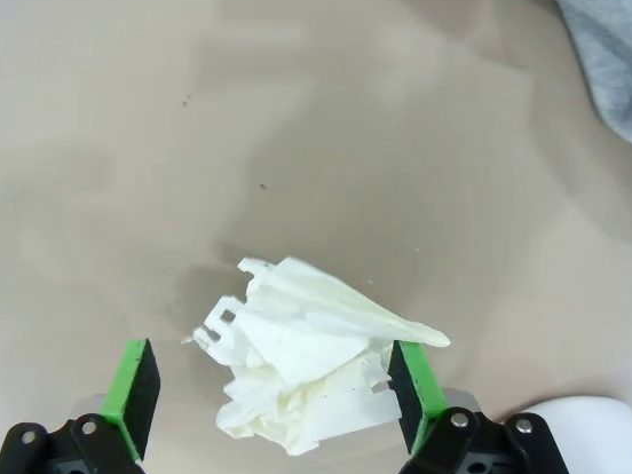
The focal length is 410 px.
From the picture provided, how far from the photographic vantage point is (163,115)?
0.124 meters

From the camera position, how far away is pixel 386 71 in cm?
11.9

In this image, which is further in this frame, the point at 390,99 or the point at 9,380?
the point at 9,380

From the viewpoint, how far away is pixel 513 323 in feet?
0.522

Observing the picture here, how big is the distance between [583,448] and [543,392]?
38 millimetres

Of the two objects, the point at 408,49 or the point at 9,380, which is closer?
the point at 408,49

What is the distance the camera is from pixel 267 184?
134 millimetres

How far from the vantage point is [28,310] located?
0.158 m

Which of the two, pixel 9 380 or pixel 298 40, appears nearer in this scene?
pixel 298 40

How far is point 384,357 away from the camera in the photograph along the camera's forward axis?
13.8 cm

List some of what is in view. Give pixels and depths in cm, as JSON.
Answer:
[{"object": "beige tabletop", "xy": [172, 137], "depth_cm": 12.7}]

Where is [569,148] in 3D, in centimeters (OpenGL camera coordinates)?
(9.0, 3.2, -12.7)

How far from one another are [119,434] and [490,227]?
0.137 metres

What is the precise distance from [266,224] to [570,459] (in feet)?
0.562

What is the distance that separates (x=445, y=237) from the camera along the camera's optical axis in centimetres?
14.2

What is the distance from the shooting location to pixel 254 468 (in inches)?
7.92

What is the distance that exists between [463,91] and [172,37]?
92 millimetres

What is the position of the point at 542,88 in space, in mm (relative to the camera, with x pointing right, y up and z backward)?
(75, 50, -119)
